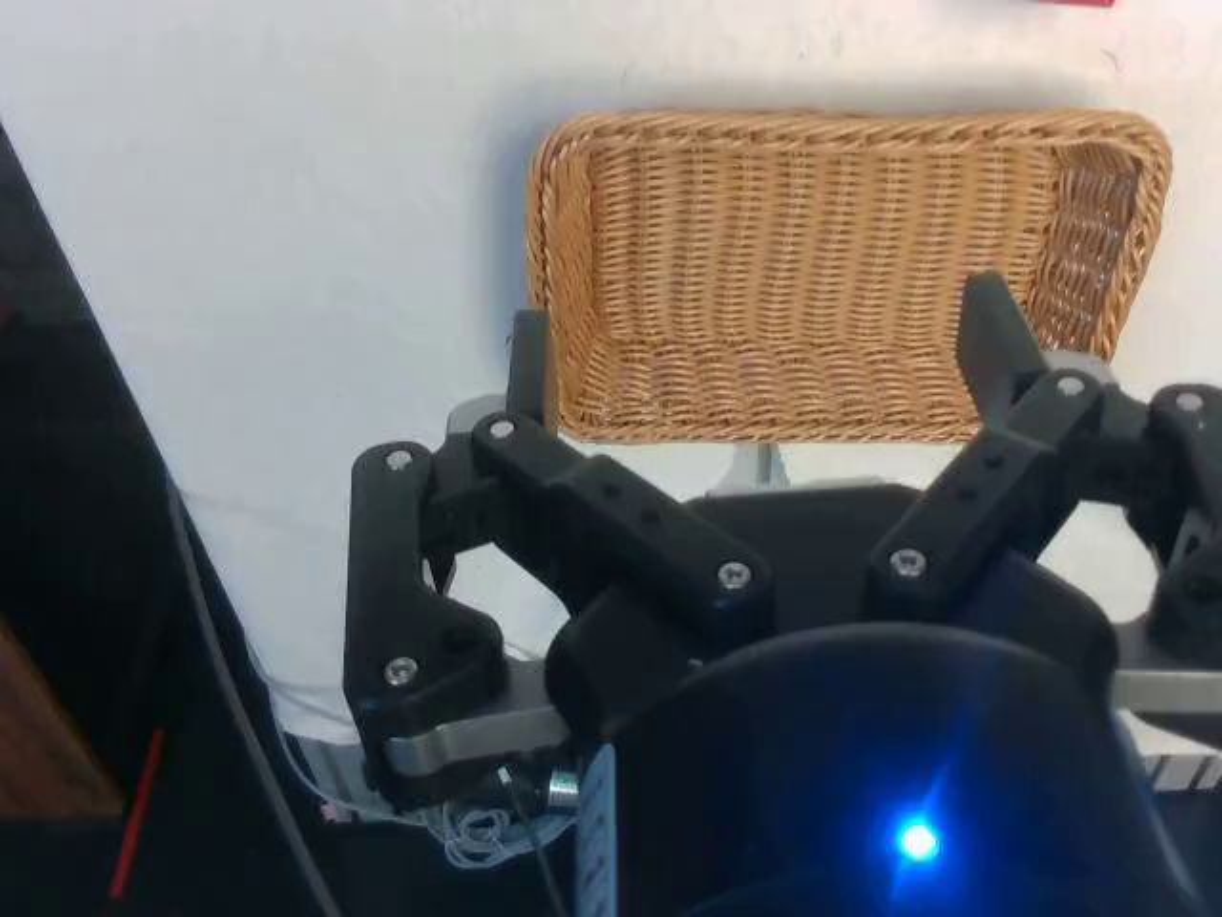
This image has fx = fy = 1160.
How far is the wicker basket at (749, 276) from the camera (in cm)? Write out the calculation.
True size ≈ 29.7 cm
Edge pixels: (529, 276), (1142, 276)
Size in the image = 1142 − 529 = 613 px
Distance from the camera = focal length × true size ÷ size in the image = 1160 × 29.7 ÷ 613 = 56.2 cm
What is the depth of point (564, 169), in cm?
53.1
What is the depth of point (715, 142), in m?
0.52
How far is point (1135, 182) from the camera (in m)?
0.54
